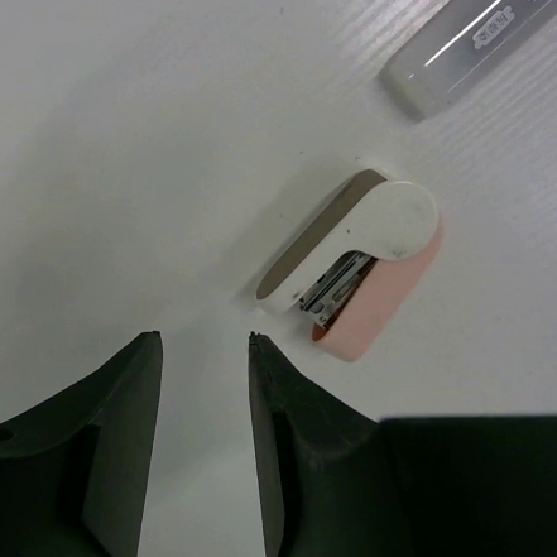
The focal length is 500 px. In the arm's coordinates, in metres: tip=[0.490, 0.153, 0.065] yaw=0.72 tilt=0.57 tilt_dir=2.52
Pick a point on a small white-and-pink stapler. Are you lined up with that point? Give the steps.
Small white-and-pink stapler: pixel (358, 267)
Where the gripper would land: (222, 296)
Gap right in the picture ≈ 0.048 m
Gap up in the picture ≈ 0.019 m
Picture right, in the arm's axes = (cos(yaw), sin(yaw)) = (cos(0.72), sin(0.72)) = (0.752, 0.659)
Picture up, in the arm's axes = (-sin(yaw), cos(yaw)) = (-0.659, 0.752)
Move = gap right · picture right + gap up · picture up = 0.048 · (0.752, 0.659) + 0.019 · (-0.659, 0.752) = (0.024, 0.046) m
Goal = tip + move = (0.490, 0.153) + (0.024, 0.046) = (0.514, 0.199) m
Length of the move = √(0.024² + 0.046²) = 0.052 m
Lined up (within 0.02 m)? 0.052 ≥ 0.02, so no
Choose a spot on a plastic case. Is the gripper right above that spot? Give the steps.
Plastic case: pixel (471, 38)
Where the gripper would land: (222, 296)
Gap right in the picture ≈ 0.079 m
Gap up in the picture ≈ 0.089 m
Picture right, in the arm's axes = (cos(yaw), sin(yaw)) = (cos(0.72), sin(0.72)) = (0.752, 0.659)
Picture up, in the arm's axes = (-sin(yaw), cos(yaw)) = (-0.659, 0.752)
Move = gap right · picture right + gap up · picture up = 0.079 · (0.752, 0.659) + 0.089 · (-0.659, 0.752) = (0.001, 0.119) m
Goal = tip + move = (0.490, 0.153) + (0.001, 0.119) = (0.491, 0.272) m
Length of the move = √(0.001² + 0.119²) = 0.119 m
Lined up (within 0.02 m)? 0.119 ≥ 0.02, so no
